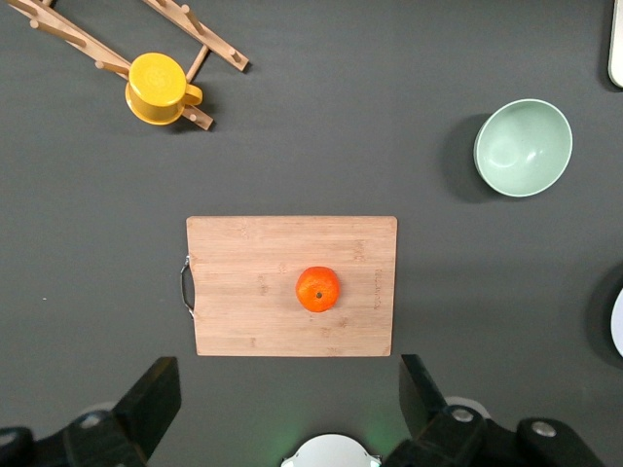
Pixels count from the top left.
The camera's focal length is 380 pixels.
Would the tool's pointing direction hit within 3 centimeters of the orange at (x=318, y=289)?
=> No
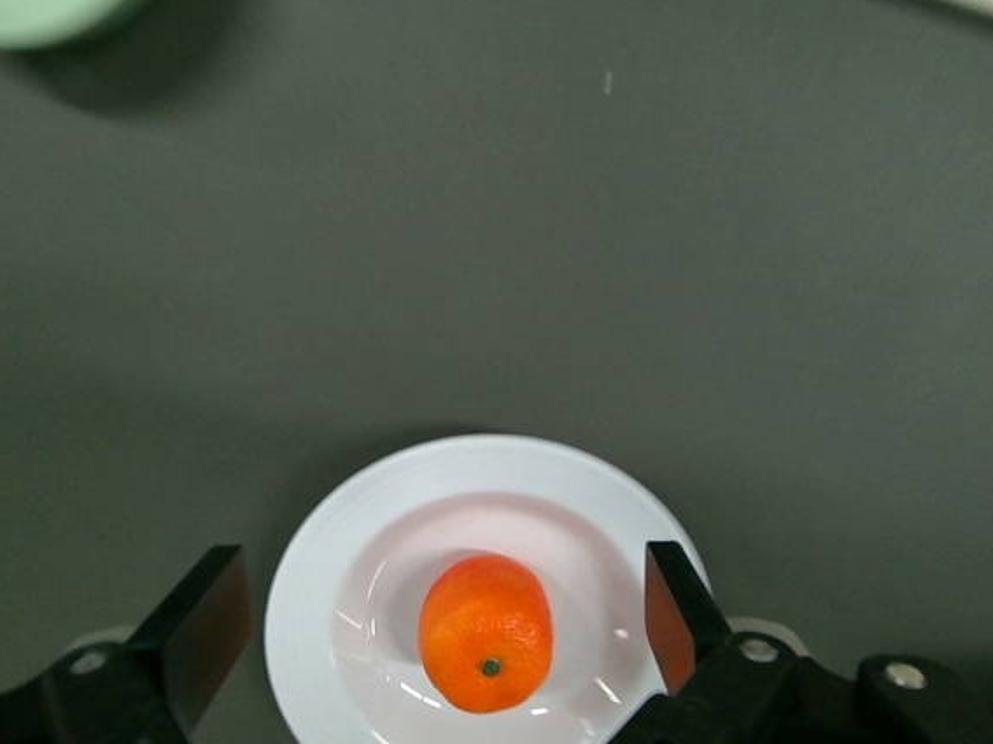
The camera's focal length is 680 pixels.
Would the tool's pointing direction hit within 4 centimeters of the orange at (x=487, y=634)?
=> No
